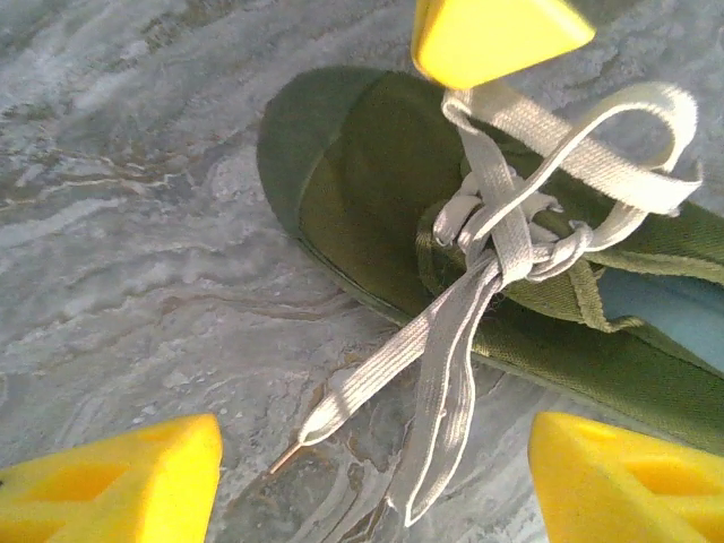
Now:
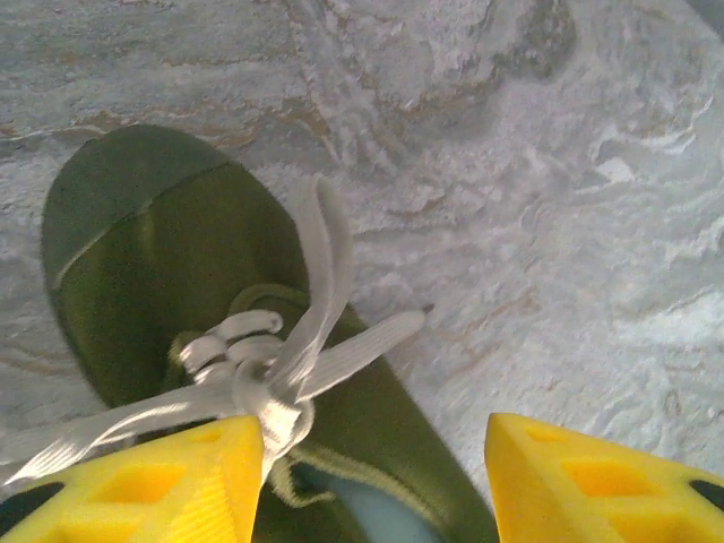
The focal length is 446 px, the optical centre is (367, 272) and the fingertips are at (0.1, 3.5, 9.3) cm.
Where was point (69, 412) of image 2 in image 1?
[345, 345]
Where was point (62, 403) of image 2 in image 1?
[337, 339]
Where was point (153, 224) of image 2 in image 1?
[355, 138]
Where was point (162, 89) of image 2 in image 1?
[315, 61]
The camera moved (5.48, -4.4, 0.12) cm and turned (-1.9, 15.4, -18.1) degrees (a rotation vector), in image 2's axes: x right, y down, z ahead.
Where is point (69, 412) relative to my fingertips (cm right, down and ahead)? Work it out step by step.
In image 1: (345, 345)
Lens distortion: small
With the camera's turn undone = (345, 345) rotated by (1.9, -15.4, 18.1) degrees = (202, 303)
Disparity in x = 202 - 69 = 133 px
Pixels from centre = 202 - 367 = -165 px
Depth = (focal length · move right - pixels from centre · move ahead) / disparity = (446 · 5.48 - (-165) · 0.12) / 133 = (2444.08 - (-19.8)) / 133 = 2463.88 / 133 = 18.5 cm
Right of the camera ≈ -12.6 cm
Down from the camera ≈ 5.9 cm
From the fingertips = (right, down, depth) - fingertips = (-12.6, 5.9, 18.5) - (0.1, 3.5, 9.3) = (-12.7, 2.4, 9.2) cm
Between the fingers? no
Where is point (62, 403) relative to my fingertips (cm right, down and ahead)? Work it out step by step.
In image 1: (337, 339)
Lens distortion: small
With the camera's turn undone = (337, 339) rotated by (1.9, -15.4, 18.1) degrees = (195, 295)
Disparity in x = 195 - 62 = 133 px
Pixels from centre = 195 - 367 = -172 px
Depth = (focal length · move right - pixels from centre · move ahead) / disparity = (446 · 5.48 - (-172) · 0.12) / 133 = (2444.08 - (-20.64)) / 133 = 2464.72 / 133 = 18.5 cm
Right of the camera ≈ -12.9 cm
Down from the camera ≈ 5.5 cm
From the fingertips = (right, down, depth) - fingertips = (-12.9, 5.5, 18.5) - (0.1, 3.5, 9.3) = (-13.0, 2.0, 9.2) cm
Between the fingers? no
